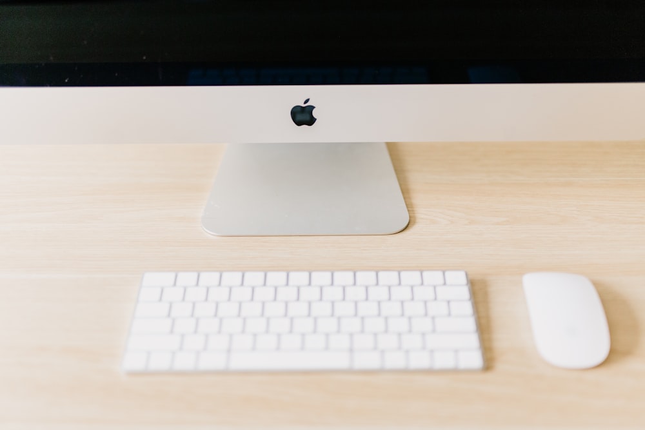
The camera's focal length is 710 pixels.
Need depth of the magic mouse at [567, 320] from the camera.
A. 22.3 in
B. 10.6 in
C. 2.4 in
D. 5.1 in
A

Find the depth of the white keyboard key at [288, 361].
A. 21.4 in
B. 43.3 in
A

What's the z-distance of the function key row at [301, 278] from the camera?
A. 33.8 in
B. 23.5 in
B

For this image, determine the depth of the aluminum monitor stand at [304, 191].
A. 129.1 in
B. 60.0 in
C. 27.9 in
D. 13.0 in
C

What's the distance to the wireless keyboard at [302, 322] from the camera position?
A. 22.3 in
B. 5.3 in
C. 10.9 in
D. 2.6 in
A

